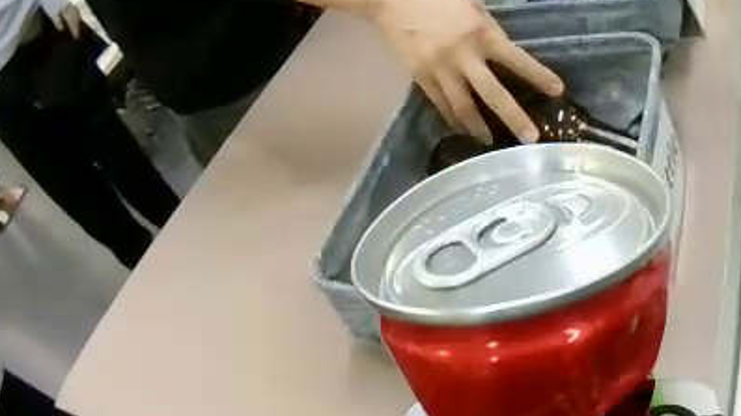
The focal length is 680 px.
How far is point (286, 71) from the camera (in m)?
0.905
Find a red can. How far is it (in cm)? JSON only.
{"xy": [512, 273], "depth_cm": 9.5}
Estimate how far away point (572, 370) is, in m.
0.086
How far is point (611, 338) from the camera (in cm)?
8.8
